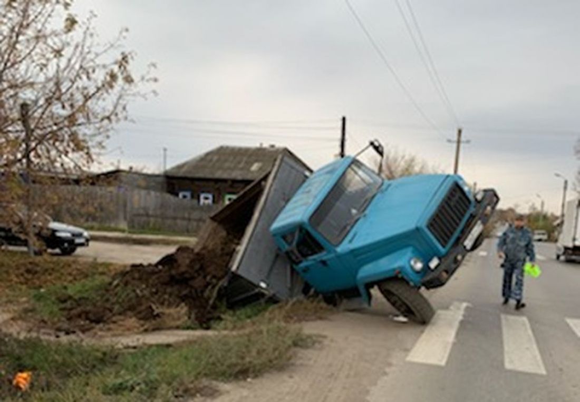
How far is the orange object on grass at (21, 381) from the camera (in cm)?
515.6
